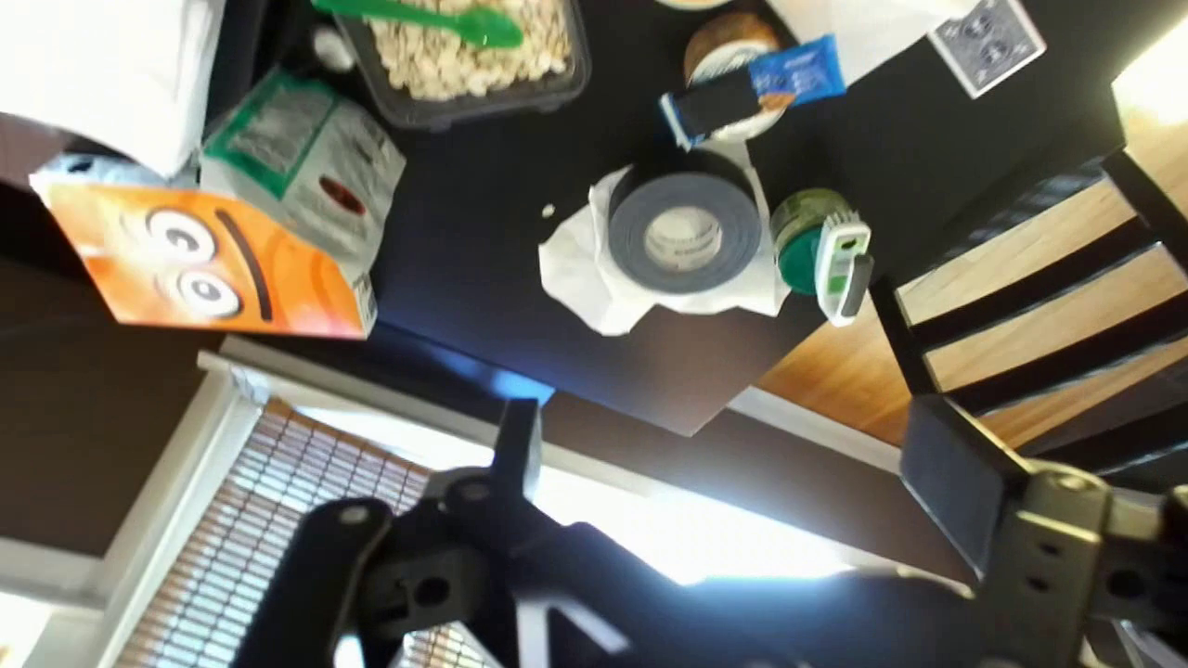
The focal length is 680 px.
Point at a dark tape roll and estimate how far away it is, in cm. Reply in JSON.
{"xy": [694, 184], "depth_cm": 63.8}
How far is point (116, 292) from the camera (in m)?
0.762
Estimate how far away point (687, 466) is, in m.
1.685
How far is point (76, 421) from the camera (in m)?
1.104
